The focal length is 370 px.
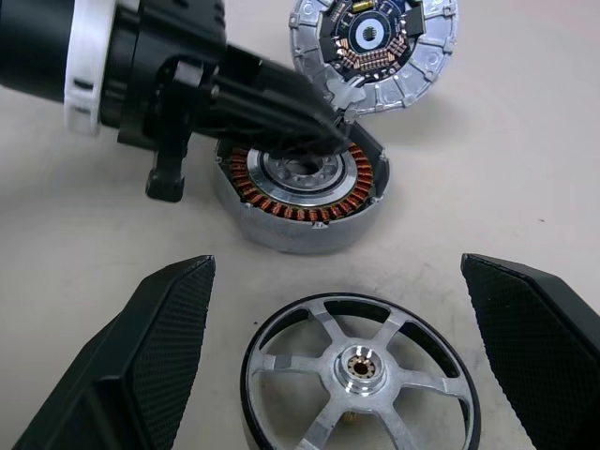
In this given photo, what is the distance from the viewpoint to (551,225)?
230 millimetres

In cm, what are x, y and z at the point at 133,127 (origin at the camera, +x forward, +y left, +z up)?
(13.7, 6.1, 3.7)

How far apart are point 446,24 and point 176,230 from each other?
0.591 feet

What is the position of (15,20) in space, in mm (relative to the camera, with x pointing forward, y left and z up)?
(111, 86, 63)

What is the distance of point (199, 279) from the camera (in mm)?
91

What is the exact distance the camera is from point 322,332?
0.17m

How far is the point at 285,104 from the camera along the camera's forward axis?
15.2cm

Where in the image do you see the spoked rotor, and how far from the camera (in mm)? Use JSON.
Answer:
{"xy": [361, 370], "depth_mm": 133}

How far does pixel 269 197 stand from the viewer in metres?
0.18

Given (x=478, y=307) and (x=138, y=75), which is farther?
(x=138, y=75)

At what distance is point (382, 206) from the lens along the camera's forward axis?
0.22 metres

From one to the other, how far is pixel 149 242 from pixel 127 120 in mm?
69

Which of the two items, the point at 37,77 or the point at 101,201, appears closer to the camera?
the point at 37,77

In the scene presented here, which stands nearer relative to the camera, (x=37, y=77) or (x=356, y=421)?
(x=37, y=77)

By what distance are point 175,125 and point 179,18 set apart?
0.116 feet

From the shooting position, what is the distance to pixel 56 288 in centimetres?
16.3

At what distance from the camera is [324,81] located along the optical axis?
0.22 m

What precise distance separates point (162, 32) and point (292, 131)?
6.0 centimetres

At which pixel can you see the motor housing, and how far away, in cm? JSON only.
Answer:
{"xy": [300, 193], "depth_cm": 18.7}
